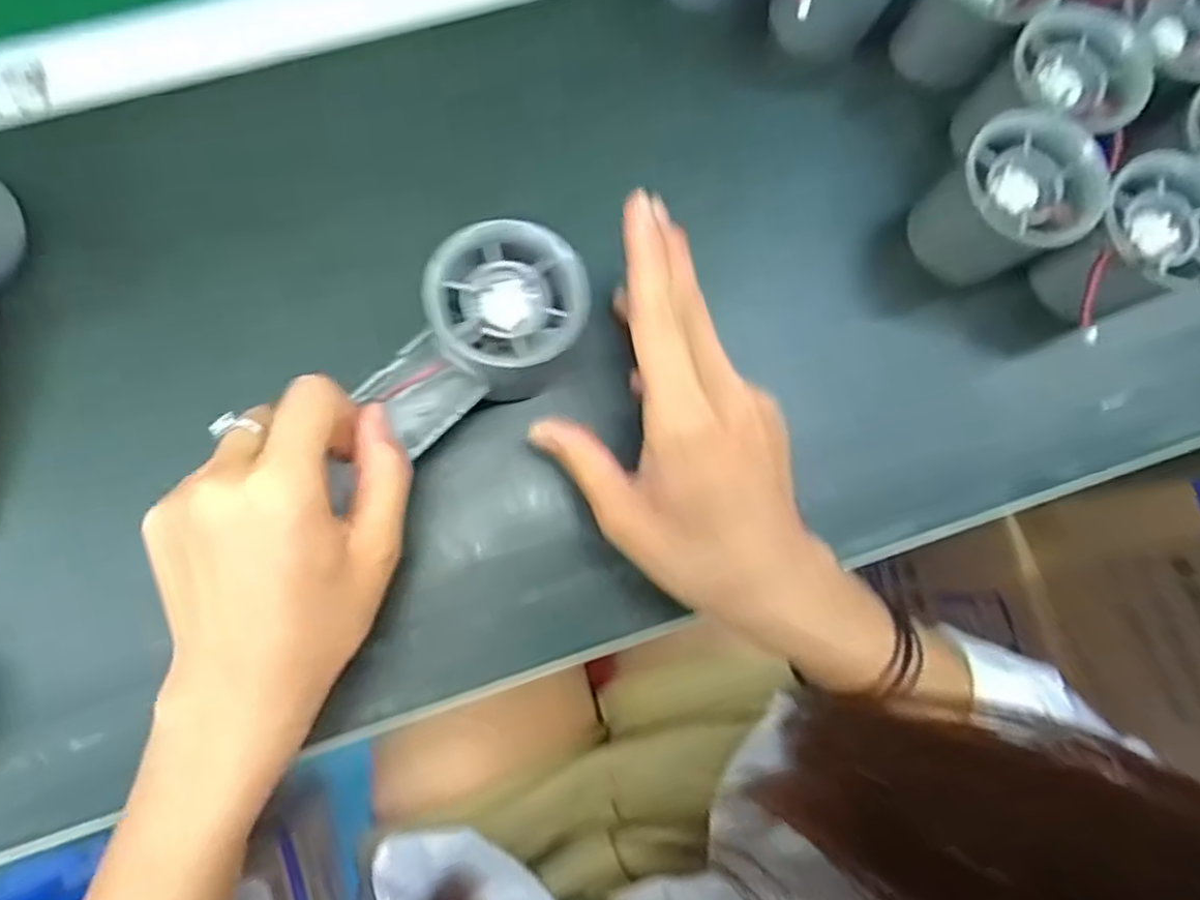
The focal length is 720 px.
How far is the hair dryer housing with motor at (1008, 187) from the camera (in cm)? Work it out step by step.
Edges: (1079, 125), (944, 283)
Real size ≈ 8.9 cm
Size in pixels = √((1079 - 944)² + (283 - 125)²) = 208 px
Distance = focal length × real size / size in pixels = 720 × 8.9 / 208 = 30.8 cm
